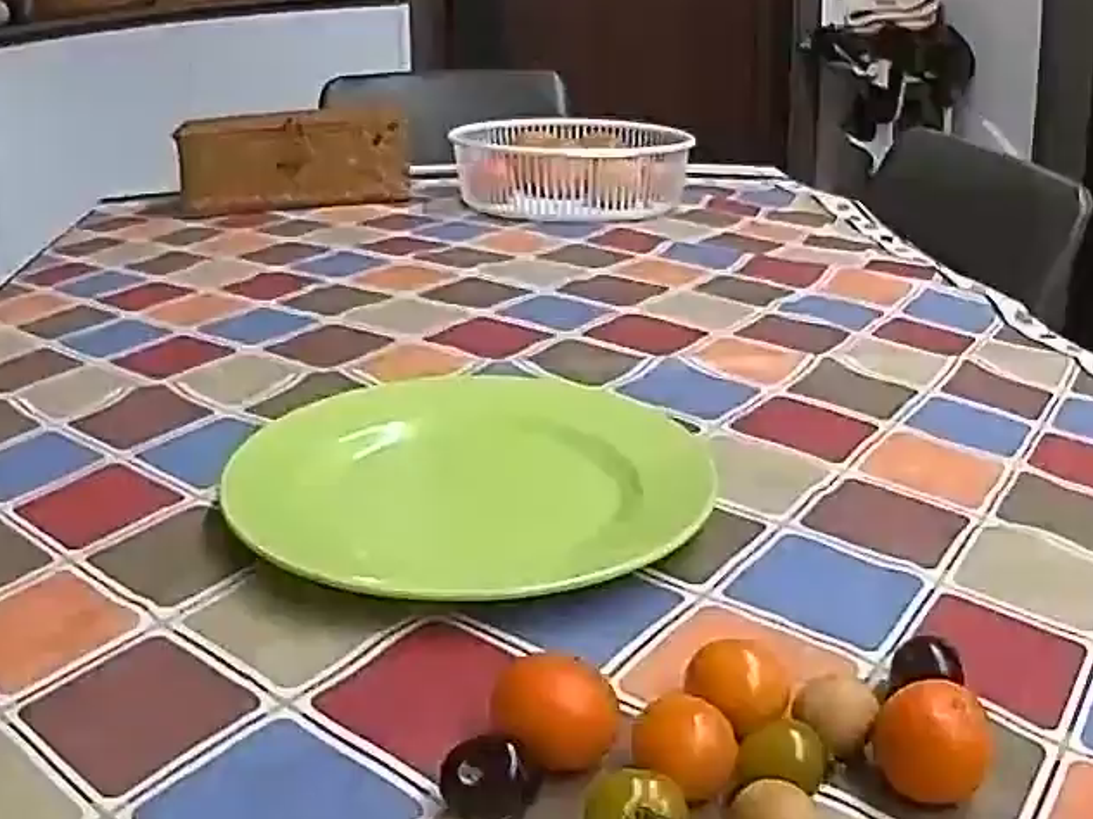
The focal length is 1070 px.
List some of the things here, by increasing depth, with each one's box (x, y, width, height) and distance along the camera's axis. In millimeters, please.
orange fruit: [870, 679, 123, 130], 291 mm
green fruit: [735, 719, 95, 74], 300 mm
orange fruit: [631, 691, 107, 114], 304 mm
orange fruit: [489, 651, 132, 123], 312 mm
orange fruit: [685, 638, 107, 98], 330 mm
dark purple fruit: [885, 634, 80, 61], 340 mm
green plate: [220, 375, 496, 226], 492 mm
black chair: [865, 128, 228, 193], 810 mm
white plastic basket: [450, 117, 245, 106], 1011 mm
brown woven box: [175, 104, 235, 110], 1101 mm
black chair: [320, 69, 249, 95], 1437 mm

